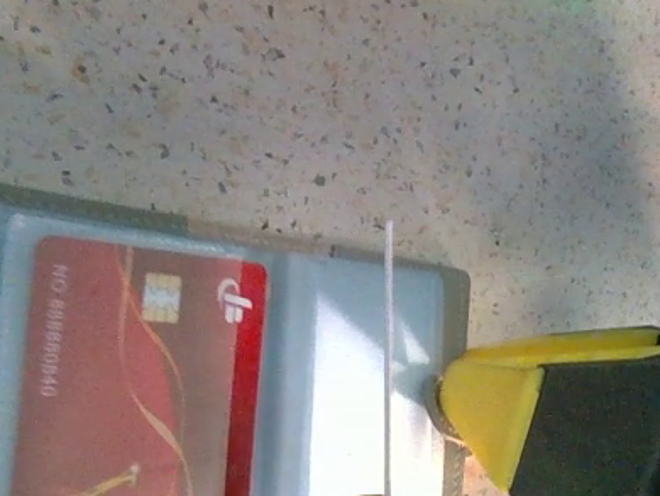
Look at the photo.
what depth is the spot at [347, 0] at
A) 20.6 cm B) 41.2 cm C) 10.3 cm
A
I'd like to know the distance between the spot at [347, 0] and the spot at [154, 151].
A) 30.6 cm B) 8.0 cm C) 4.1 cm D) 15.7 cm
B
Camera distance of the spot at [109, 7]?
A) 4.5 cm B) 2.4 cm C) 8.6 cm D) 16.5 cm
D
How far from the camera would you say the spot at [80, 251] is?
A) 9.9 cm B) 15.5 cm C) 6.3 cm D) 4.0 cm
B
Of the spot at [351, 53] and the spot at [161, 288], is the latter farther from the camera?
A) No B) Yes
A
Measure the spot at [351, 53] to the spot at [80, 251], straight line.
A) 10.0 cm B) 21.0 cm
A
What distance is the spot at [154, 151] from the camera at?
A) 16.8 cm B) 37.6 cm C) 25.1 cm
A
